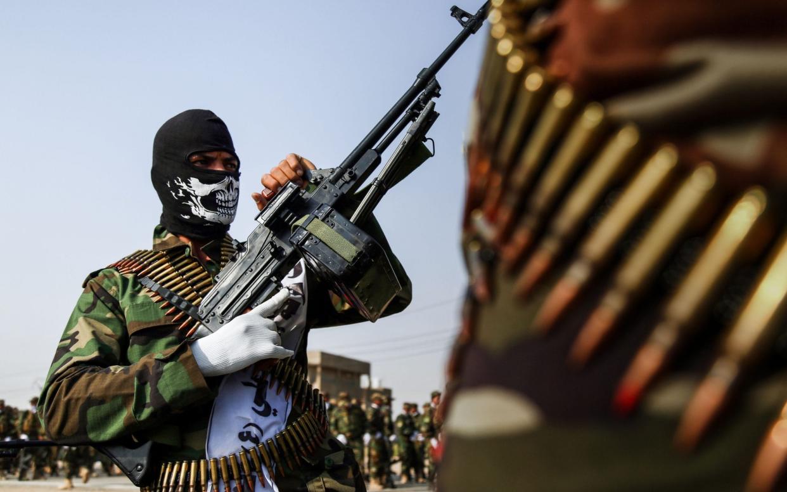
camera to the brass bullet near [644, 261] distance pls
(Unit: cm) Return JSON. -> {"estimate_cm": 37.1}
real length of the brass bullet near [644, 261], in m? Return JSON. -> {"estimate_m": 0.075}
